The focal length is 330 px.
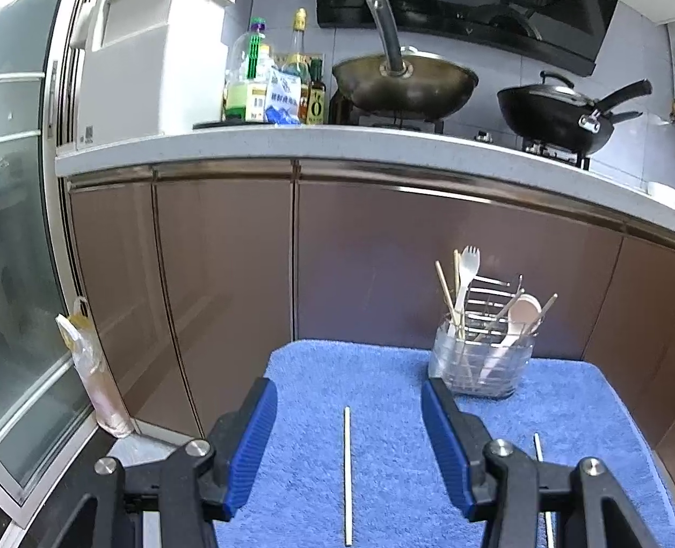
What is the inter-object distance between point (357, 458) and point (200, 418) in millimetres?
529

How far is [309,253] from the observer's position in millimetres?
504

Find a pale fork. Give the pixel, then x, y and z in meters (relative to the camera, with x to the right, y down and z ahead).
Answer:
(466, 279), at (0.174, 0.006, 0.422)

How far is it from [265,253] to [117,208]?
31.8 cm

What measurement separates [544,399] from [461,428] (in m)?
0.456

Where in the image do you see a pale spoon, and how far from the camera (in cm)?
(519, 314), 39.9 cm

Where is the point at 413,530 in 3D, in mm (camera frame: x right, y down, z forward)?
(72, 247, 241)

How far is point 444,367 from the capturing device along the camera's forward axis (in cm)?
42.6

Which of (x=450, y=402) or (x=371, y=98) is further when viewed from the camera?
(x=371, y=98)

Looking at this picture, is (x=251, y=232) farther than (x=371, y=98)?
No

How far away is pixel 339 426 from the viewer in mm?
376

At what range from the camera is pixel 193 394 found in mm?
662

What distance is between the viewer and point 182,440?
2.451 feet

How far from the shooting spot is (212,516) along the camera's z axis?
0.193 feet

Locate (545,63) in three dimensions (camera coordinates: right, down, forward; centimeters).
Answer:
(66.5, -71.1, 75.3)

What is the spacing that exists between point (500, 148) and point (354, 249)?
0.861 ft

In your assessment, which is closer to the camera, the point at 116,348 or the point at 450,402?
the point at 450,402

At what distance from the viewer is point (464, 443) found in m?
0.074

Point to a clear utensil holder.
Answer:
(481, 365)

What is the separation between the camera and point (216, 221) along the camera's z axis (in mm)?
503
